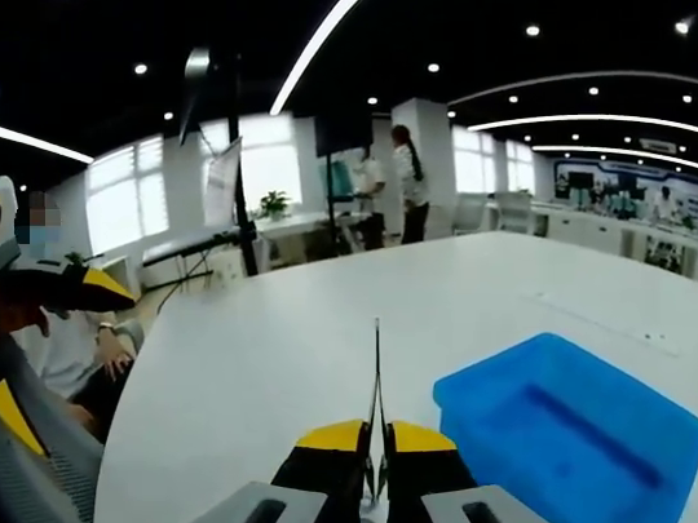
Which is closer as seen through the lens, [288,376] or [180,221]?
[288,376]

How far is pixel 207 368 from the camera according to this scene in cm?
26.5

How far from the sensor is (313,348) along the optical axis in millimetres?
296

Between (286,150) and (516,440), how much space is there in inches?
181.99

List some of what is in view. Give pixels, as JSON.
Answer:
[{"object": "tweezers", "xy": [378, 353]}]

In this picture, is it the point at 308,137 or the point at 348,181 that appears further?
the point at 308,137

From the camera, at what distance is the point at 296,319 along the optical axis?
0.374m

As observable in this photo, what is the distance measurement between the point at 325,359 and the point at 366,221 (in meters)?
2.091

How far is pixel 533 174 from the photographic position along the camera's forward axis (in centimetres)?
497.7

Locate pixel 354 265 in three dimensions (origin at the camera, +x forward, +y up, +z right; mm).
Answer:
(632, -9, 13)

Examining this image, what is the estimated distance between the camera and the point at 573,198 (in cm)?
370.1

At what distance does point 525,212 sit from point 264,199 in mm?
2808

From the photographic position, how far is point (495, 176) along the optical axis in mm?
5102

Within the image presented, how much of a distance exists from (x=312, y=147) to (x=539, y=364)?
466.5 centimetres

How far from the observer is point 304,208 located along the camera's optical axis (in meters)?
4.417

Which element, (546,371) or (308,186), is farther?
(308,186)

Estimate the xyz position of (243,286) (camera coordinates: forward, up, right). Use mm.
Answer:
(565, -49, -230)

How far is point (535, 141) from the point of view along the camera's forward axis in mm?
4565
